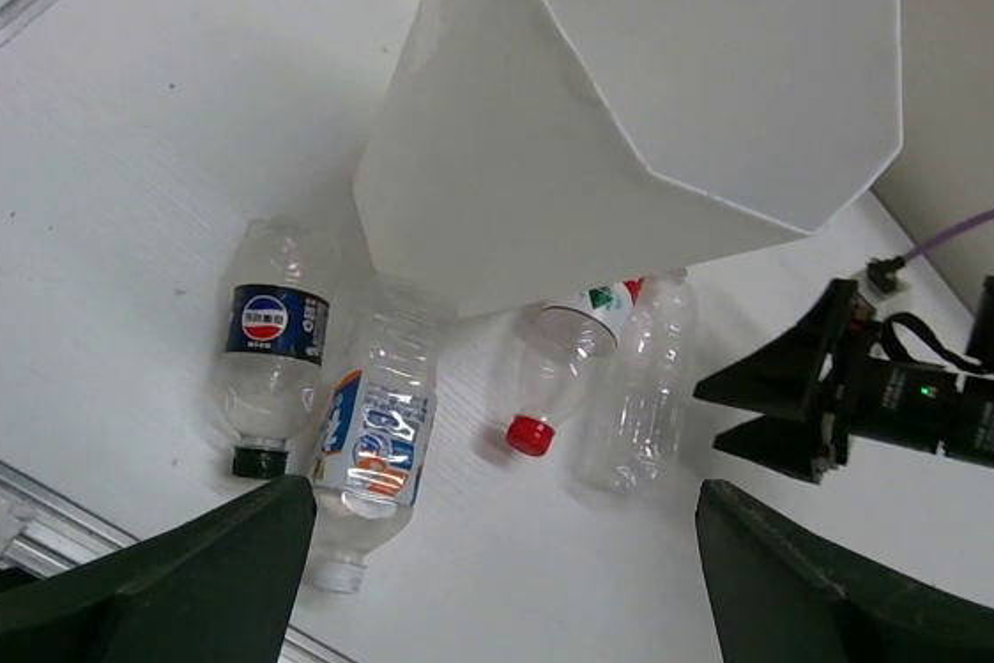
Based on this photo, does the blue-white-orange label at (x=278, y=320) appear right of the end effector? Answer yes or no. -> no
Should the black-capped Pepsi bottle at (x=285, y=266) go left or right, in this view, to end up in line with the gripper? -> right
